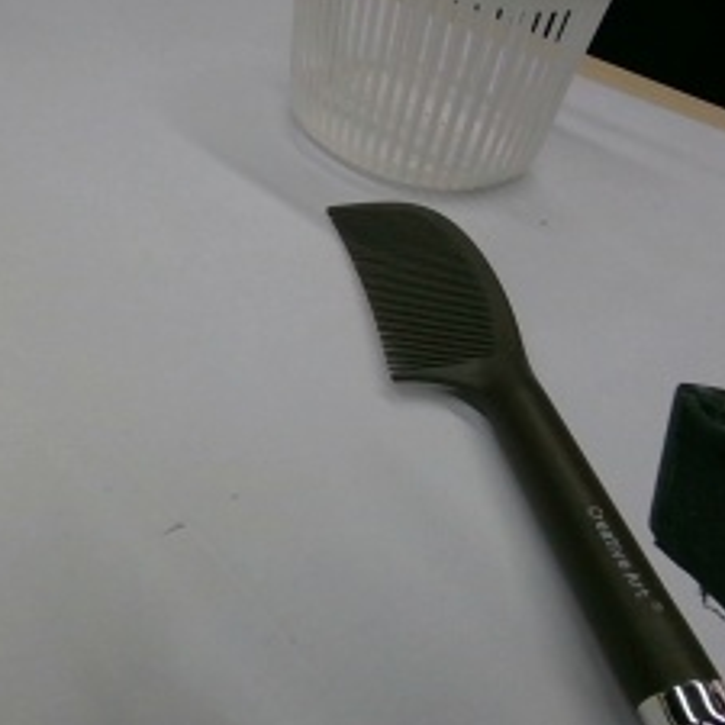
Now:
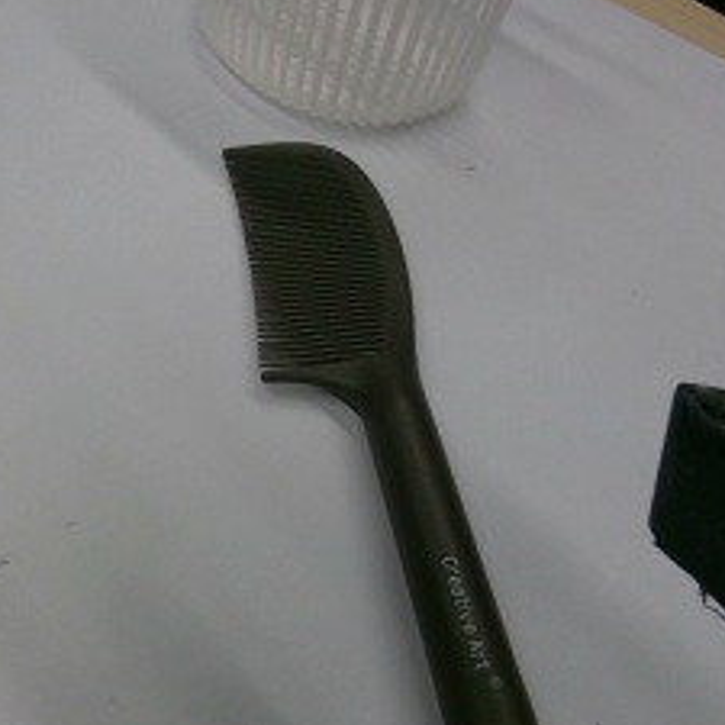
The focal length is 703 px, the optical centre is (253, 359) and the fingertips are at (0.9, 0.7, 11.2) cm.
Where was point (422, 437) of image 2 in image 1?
[546, 417]
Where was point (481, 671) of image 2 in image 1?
[642, 598]
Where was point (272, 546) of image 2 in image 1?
[418, 513]
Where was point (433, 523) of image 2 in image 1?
[569, 485]
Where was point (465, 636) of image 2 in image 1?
[621, 570]
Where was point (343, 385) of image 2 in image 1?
[464, 382]
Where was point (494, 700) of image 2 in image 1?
[657, 622]
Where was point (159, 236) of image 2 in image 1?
[282, 272]
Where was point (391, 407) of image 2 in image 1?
[512, 396]
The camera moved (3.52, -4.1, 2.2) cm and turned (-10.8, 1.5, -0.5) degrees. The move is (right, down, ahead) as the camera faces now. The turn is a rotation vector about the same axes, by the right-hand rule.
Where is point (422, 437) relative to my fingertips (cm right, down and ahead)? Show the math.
Same point in image 1: (546, 417)
Lens distortion: small
With the camera's turn undone = (546, 417) rotated by (10.8, -1.5, 0.5) degrees = (525, 287)
Disparity in y = 287 − 437 = -150 px
Pixels from centre = 287 − 359 = -72 px
Depth = (focal length × move down − pixels from centre × move ahead) / disparity = (703 × (-4.1) − (-72) × 2.2) / (-150) = (-2882.3 − (-158.4)) / (-150) = -2723.9 / (-150) = 18.2 cm
Right of the camera = (x − centre x) × depth / focal length = (422 − 253) × 18.2 / 703 = 4.4 cm
Down from the camera = (y − centre y) × depth / focal length = (437 − 359) × 18.2 / 703 = 2.0 cm
Offset = (right, down, depth) − fingertips = (4.4, 2.0, 18.2) − (0.9, 0.7, 11.2) = (3.5, 1.3, 7.0) cm
Would closing now pinch that exact spot? no
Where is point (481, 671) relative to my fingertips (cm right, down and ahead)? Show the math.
Same point in image 1: (642, 598)
Lens distortion: small
With the camera's turn undone = (642, 598) rotated by (10.8, -1.5, 0.5) degrees = (600, 458)
Disparity in y = 458 − 671 = -213 px
Pixels from centre = 458 − 359 = 99 px
Depth = (focal length × move down − pixels from centre × move ahead) / disparity = (703 × (-4.1) − 99 × 2.2) / (-213) = (-2882.3 − 217.8) / (-213) = -3100.1 / (-213) = 14.6 cm
Right of the camera = (x − centre x) × depth / focal length = (481 − 253) × 14.6 / 703 = 4.7 cm
Down from the camera = (y − centre y) × depth / focal length = (671 − 359) × 14.6 / 703 = 6.5 cm
Offset = (right, down, depth) − fingertips = (4.7, 6.5, 14.6) − (0.9, 0.7, 11.2) = (3.8, 5.8, 3.4) cm
Would closing now pinch that exact spot? no
